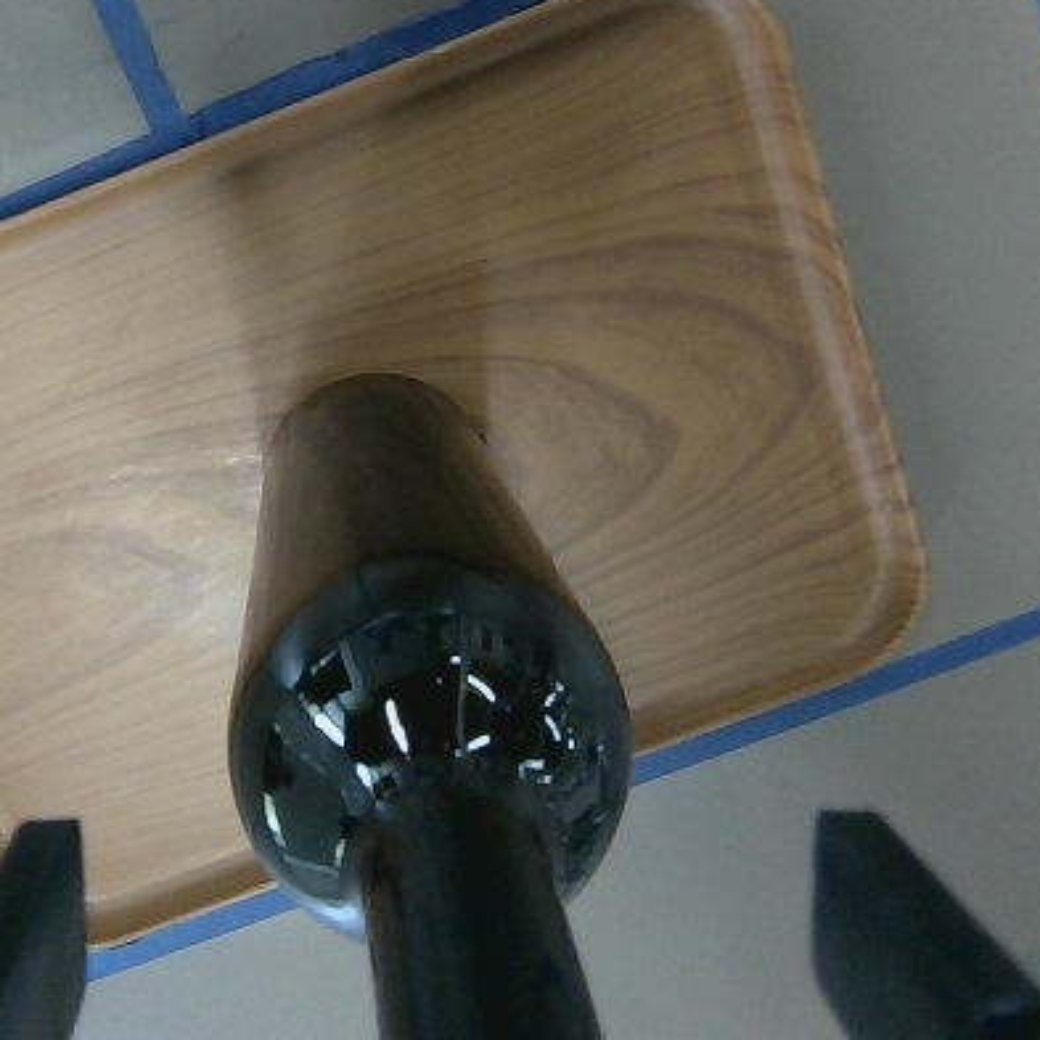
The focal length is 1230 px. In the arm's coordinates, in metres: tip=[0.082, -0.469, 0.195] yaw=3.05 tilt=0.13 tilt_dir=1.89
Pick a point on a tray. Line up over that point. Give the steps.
Tray: pixel (559, 218)
Where the gripper would land: (416, 730)
Error right in the picture ≈ 0.059 m
Error up in the picture ≈ 0.065 m
Picture right, in the arm's axes = (cos(yaw), sin(yaw)) = (cos(3.05), sin(3.05)) = (-0.996, 0.091)
Picture up, in the arm's axes = (-sin(yaw), cos(yaw)) = (-0.091, -0.996)
Move = error right · picture right + error up · picture up = 0.059 · (-0.996, 0.091) + 0.065 · (-0.091, -0.996) = (-0.065, -0.059) m
New position = tip + move = (0.082, -0.469) + (-0.065, -0.059) = (0.017, -0.528) m
Distance to move = √((-0.065)² + (-0.059)²) = 0.088 m
Lined up before the move (within 0.02 m)? 0.088 ≥ 0.02, so no
